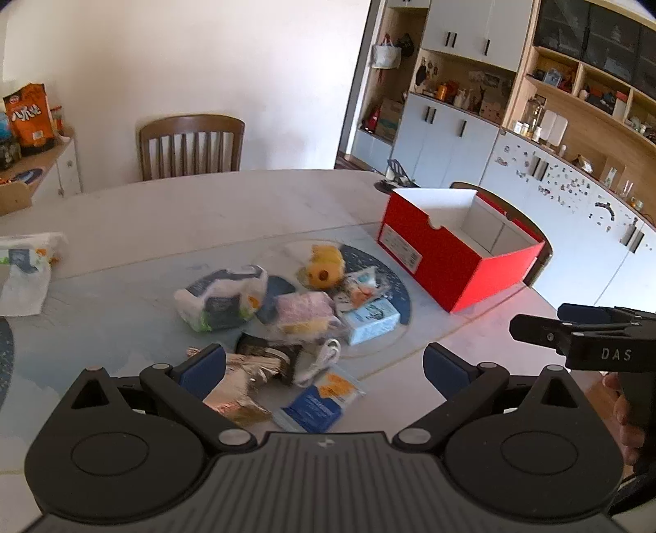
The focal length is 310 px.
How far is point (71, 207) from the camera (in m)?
0.471
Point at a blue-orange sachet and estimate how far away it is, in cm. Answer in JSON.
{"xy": [319, 404], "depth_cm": 27.9}
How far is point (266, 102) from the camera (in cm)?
119.7
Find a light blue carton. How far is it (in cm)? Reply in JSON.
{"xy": [371, 320], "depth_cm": 36.0}
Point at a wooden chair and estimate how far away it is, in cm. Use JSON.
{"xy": [191, 144], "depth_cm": 113.4}
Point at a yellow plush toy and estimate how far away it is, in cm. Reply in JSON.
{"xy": [324, 267], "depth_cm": 40.6}
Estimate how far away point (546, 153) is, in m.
1.517
